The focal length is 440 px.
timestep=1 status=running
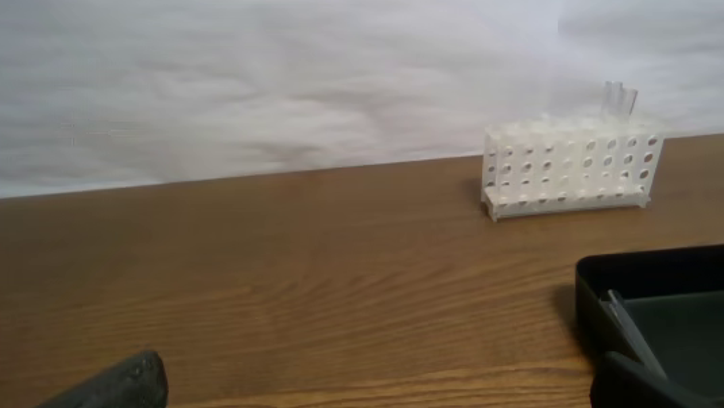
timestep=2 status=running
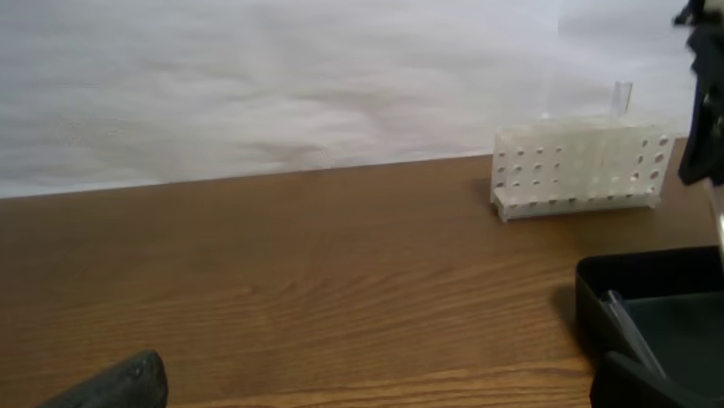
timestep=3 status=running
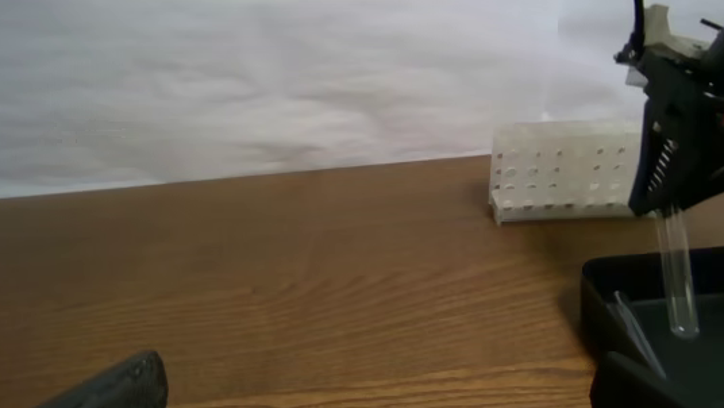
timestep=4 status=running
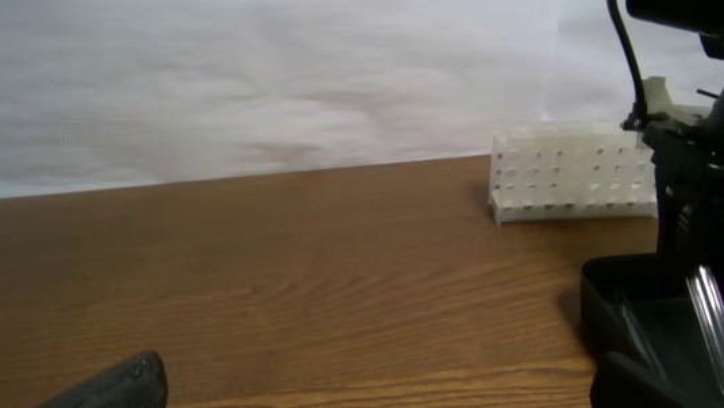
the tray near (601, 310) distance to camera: 29.4 cm
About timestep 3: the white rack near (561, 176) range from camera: 45.9 cm
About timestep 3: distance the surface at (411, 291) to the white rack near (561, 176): 21.2 cm
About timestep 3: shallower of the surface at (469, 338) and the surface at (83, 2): the surface at (469, 338)
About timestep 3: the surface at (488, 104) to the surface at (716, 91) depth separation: 37.6 cm
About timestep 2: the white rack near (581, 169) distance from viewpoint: 45.6 cm
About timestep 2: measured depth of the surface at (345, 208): 53.2 cm
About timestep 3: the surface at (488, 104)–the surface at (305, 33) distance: 26.4 cm
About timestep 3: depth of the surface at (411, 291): 38.6 cm
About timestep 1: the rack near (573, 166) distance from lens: 45.5 cm
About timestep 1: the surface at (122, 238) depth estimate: 51.0 cm
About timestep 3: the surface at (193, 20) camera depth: 54.4 cm
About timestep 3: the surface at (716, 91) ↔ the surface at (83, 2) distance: 62.7 cm
